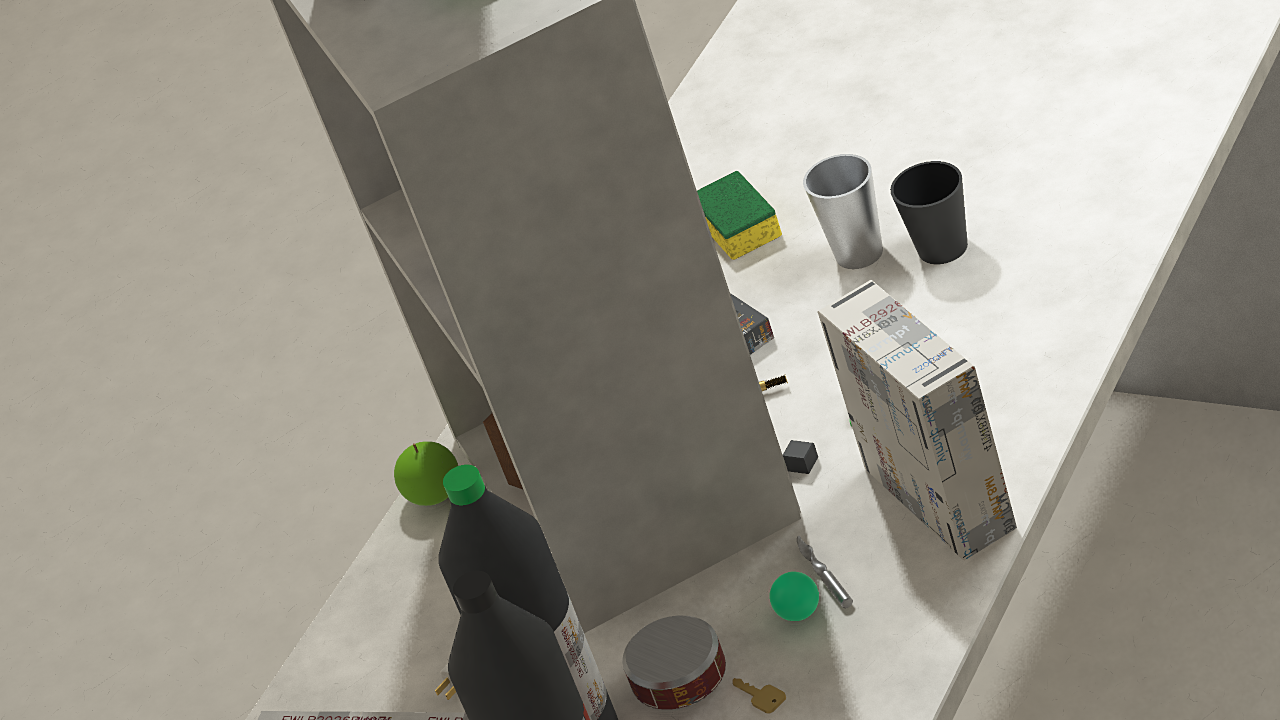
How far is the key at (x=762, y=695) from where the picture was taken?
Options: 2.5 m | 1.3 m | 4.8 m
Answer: 2.5 m
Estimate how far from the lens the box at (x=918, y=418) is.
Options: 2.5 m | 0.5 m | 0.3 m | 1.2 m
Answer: 2.5 m
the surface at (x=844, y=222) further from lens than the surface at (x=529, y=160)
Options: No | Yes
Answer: Yes
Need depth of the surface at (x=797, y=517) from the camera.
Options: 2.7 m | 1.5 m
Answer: 2.7 m
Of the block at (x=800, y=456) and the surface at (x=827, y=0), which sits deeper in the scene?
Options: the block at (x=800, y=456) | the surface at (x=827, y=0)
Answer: the surface at (x=827, y=0)
